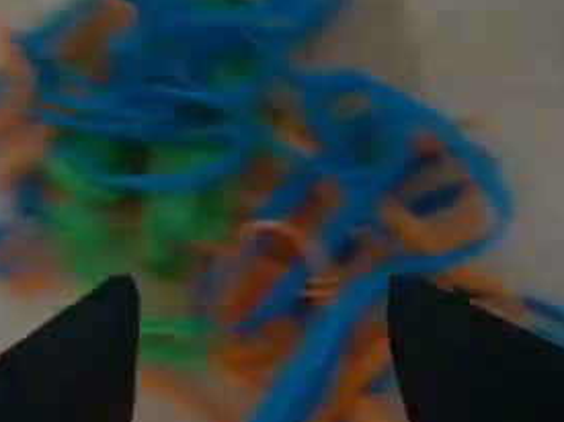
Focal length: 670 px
In the real scene, the spot at pixel 44,181 and the spot at pixel 532,279 are separated by 14.4 cm, point to point.
Between the spot at pixel 191,177 and the spot at pixel 427,246, the distance is 6.6 cm.
Straight-line distance, the spot at pixel 417,115 to the spot at pixel 530,74: 4.2 cm.
